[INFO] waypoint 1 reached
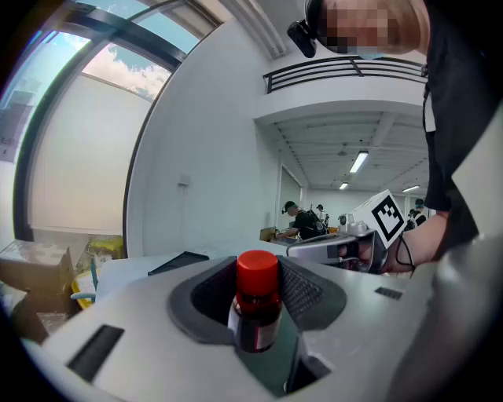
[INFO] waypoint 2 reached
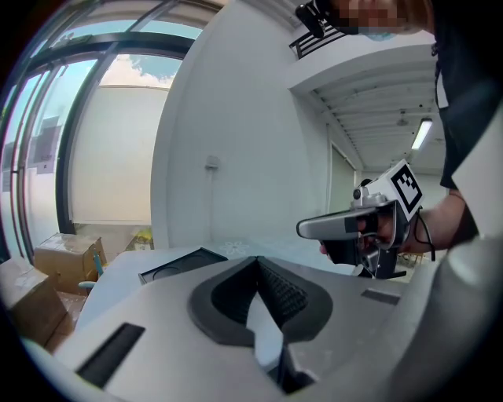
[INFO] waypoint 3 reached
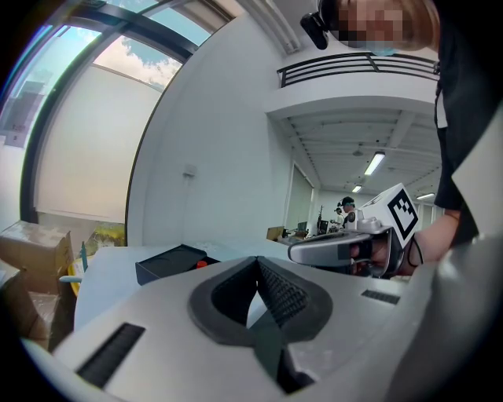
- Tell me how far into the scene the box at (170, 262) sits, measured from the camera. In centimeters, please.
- 34cm
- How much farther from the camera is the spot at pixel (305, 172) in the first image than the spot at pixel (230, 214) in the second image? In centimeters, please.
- 357cm
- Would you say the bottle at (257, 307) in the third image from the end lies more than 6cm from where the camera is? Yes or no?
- Yes
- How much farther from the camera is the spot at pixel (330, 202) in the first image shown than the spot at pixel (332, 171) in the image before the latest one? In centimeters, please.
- 212cm
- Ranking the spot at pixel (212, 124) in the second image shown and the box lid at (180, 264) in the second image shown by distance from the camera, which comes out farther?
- The spot at pixel (212, 124) in the second image shown
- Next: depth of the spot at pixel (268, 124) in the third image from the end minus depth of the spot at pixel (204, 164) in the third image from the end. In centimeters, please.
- 67cm
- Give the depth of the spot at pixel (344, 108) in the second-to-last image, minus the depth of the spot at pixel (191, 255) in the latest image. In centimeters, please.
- 104cm
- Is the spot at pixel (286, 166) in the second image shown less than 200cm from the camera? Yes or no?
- Yes
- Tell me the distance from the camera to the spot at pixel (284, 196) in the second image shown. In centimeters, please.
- 121cm
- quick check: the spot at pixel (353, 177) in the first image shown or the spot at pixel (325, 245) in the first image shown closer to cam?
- The spot at pixel (325, 245) in the first image shown
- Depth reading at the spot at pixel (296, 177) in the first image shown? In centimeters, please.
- 418cm
